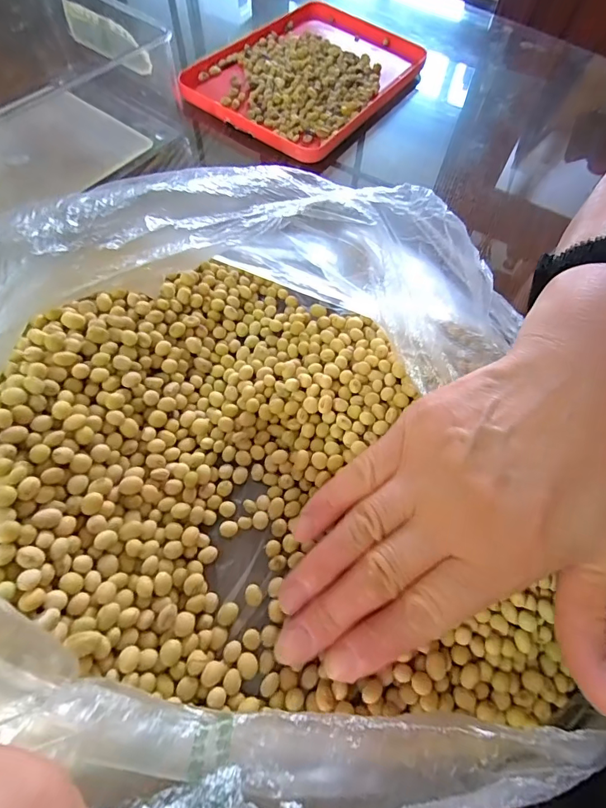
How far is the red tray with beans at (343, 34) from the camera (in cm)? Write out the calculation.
Opposite edges: (178, 89), (426, 51)
Actual size ≈ 21.8 cm
Size in the image = √((426 - 178)² + (89 - 51)²) = 251 px
Focal length ≈ 440 px
Distance = focal length × actual size / size in the image = 440 × 21.8 / 251 = 38.2 cm
